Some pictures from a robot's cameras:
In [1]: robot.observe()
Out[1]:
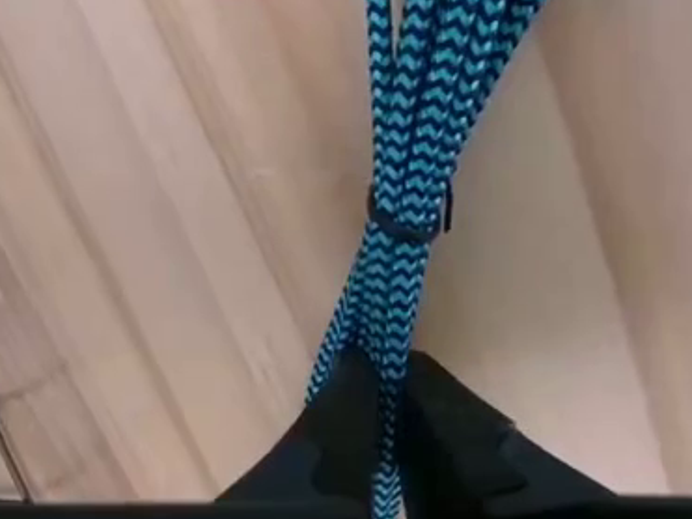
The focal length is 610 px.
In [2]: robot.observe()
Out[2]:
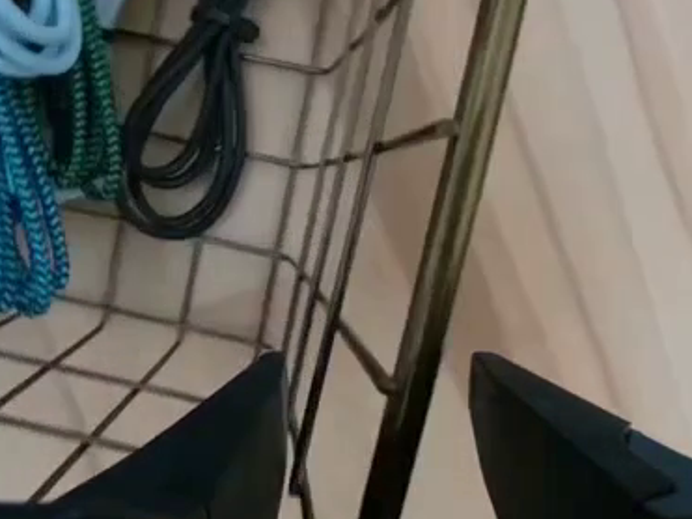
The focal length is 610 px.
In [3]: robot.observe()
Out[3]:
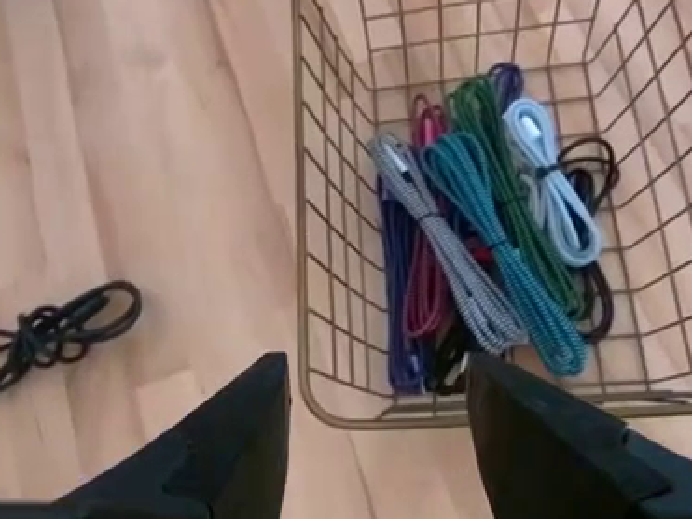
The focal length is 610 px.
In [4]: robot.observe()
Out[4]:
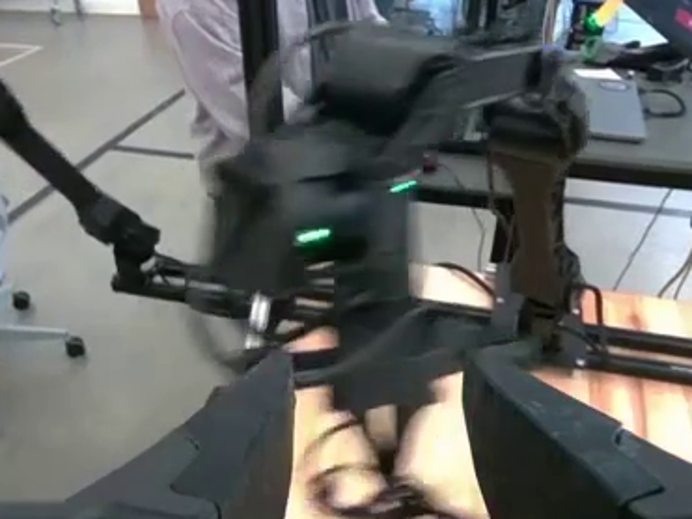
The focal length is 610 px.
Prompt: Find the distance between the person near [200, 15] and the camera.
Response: 1027 millimetres

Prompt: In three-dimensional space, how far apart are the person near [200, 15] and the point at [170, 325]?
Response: 1309 millimetres

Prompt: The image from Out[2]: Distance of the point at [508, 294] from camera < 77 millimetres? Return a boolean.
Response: false

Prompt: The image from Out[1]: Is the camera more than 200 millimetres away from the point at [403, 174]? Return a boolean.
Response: false

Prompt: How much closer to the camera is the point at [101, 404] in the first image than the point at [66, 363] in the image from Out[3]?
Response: 292 millimetres

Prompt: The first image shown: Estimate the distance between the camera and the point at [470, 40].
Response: 84 millimetres

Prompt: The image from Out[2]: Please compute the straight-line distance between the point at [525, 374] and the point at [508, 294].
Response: 98 millimetres

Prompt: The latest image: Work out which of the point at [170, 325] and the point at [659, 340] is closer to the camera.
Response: the point at [659, 340]

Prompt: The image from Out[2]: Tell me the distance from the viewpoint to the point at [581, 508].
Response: 72 millimetres

